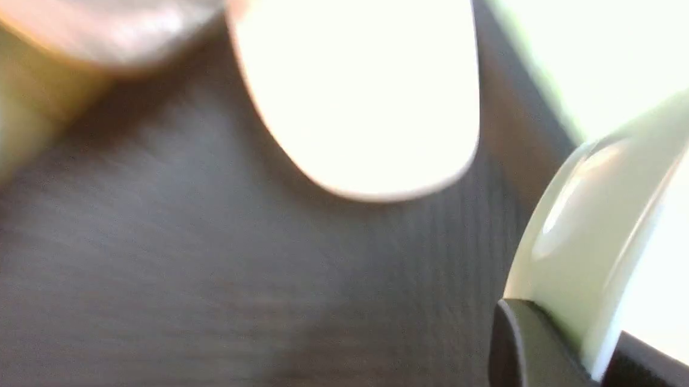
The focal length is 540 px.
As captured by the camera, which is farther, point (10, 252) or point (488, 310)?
point (488, 310)

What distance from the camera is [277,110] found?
25.8 centimetres

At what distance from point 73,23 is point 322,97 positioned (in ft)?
0.368

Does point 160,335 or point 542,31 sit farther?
point 542,31

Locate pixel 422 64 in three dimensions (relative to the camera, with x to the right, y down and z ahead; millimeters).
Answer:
(42, -69, 291)

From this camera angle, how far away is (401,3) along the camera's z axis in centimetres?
28.1

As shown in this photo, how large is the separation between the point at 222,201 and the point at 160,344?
0.067 metres

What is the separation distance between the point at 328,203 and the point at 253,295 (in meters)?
0.058

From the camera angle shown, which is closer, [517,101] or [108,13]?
[108,13]

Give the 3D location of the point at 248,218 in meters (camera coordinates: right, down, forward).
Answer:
(-0.045, 0.012, 0.253)

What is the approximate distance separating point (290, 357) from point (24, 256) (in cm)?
12.3

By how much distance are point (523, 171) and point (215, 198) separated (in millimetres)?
186

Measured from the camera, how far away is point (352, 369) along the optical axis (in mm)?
277

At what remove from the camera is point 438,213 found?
30.7 centimetres

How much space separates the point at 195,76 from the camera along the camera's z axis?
24.3 cm

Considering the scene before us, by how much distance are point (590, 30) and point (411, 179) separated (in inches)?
7.68

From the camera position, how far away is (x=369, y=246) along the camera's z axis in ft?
0.937

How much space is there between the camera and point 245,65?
0.824 ft

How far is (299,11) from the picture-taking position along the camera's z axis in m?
0.261

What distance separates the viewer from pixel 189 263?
24.1 centimetres

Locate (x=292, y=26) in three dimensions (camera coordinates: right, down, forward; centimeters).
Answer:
(-2.5, -8.0, 26.0)
